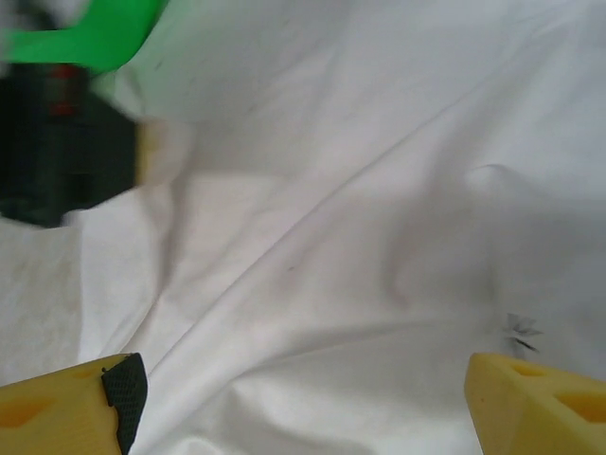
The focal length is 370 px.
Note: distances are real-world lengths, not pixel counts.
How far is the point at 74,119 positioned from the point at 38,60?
34.5cm

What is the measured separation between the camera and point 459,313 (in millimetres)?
166

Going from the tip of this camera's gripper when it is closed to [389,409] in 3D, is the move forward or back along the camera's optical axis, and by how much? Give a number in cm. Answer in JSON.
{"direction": "forward", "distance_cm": 7.2}

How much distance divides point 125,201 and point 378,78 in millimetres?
228

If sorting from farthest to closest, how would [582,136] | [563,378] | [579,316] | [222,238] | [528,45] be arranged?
[222,238] > [528,45] > [582,136] > [579,316] > [563,378]

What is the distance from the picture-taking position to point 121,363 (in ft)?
0.275

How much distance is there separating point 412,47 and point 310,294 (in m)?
0.162

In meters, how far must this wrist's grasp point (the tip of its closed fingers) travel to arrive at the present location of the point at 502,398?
0.044

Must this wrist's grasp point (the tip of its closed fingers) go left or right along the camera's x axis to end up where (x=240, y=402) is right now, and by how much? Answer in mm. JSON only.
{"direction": "left", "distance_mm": 35}

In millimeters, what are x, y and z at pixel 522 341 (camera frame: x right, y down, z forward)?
(89, 45, 151)

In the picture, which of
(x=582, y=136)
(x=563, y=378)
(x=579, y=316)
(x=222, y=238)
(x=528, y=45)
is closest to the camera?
(x=563, y=378)

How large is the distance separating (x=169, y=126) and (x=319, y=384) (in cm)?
25.2

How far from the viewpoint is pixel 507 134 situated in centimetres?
18.2

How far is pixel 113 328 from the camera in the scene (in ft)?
0.889

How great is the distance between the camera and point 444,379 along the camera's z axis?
159 millimetres

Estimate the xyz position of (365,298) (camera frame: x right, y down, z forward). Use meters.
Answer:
(0.031, 0.034, 0.189)

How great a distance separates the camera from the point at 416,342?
170mm

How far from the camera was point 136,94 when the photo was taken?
37.2 cm

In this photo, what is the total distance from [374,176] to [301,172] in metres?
0.049

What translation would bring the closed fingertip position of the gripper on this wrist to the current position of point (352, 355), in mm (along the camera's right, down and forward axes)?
(24, 25, 88)

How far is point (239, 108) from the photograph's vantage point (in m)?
0.286

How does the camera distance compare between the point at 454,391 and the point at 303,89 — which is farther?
the point at 303,89

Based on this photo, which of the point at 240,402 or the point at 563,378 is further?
the point at 240,402

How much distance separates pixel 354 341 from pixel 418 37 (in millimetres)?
185

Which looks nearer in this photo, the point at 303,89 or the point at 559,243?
the point at 559,243

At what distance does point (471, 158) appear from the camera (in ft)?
0.613

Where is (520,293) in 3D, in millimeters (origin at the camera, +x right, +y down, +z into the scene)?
(92, 26, 157)
